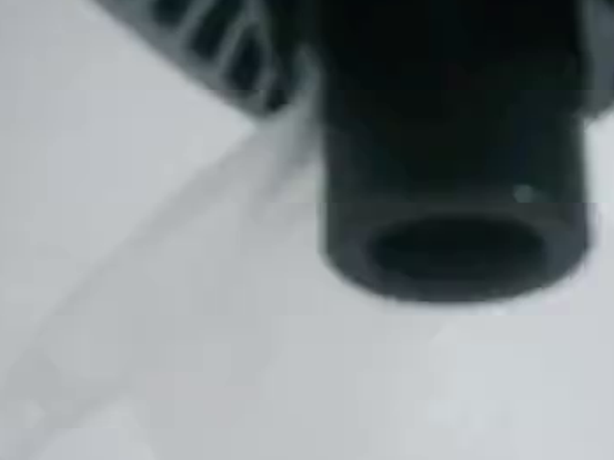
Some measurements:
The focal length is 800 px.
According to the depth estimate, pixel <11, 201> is 273 mm from the camera.
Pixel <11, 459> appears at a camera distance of 294 mm.
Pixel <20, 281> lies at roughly 278 mm from the camera.
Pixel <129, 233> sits 267 mm from the camera.
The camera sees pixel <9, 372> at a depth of 286 mm.
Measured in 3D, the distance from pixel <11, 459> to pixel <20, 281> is 67 mm.
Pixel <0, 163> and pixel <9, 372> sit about 73 mm from each other.
